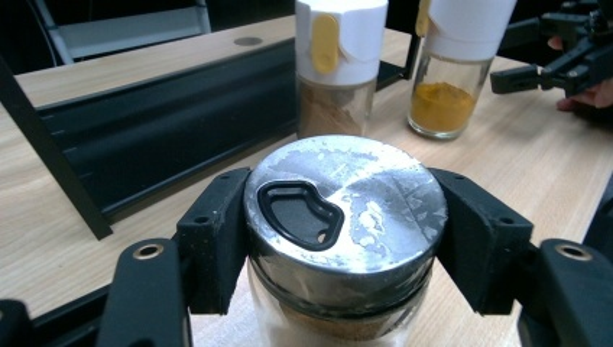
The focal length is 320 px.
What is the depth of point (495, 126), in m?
0.331
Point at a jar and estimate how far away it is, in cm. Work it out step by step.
Position in the image: (346, 206)
Opposite edges: (250, 240), (438, 240)
Size in pixels = 438 - 250 = 188 px
Actual size ~ 4.6 cm
Distance = focal length * actual size / size in pixels = 320 * 4.6 / 188 = 7.8 cm
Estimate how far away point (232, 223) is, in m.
0.081
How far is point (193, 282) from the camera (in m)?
0.072
